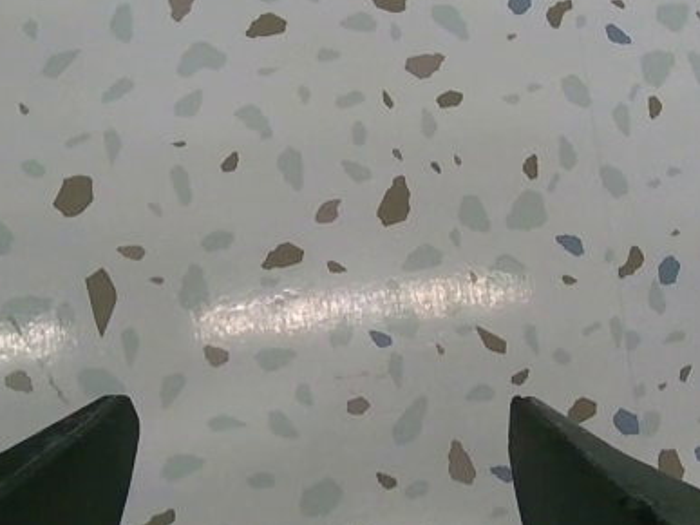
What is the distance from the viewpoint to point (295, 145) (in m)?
0.32

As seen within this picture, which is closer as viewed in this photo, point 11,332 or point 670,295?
point 11,332

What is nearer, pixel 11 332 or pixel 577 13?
pixel 11 332

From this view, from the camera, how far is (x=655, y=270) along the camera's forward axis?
357mm

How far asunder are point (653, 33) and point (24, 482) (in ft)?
1.26

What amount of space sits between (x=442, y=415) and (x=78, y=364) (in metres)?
0.16

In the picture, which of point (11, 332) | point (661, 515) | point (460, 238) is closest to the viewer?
point (661, 515)

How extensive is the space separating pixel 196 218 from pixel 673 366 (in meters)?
0.24

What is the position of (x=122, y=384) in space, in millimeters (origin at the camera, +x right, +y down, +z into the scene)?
(-94, 51, 290)

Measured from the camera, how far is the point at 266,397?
0.30 metres

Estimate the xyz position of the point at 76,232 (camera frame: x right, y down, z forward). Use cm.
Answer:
(-11.4, -1.2, 29.6)

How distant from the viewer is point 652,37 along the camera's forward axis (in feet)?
1.24

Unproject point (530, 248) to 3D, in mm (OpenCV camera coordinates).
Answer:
(88, -6, 343)

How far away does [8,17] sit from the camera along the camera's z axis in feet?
0.99

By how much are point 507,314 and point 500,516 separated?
94 millimetres

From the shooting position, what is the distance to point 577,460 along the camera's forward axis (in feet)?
0.34

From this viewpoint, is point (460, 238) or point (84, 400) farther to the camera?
point (460, 238)

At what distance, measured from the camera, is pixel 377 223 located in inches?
12.86

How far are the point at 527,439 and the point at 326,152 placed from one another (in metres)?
0.22

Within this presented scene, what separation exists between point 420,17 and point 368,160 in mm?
79

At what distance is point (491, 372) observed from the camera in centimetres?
32.8

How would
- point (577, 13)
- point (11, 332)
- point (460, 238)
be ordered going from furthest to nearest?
point (577, 13), point (460, 238), point (11, 332)

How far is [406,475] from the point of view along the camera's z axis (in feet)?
1.02
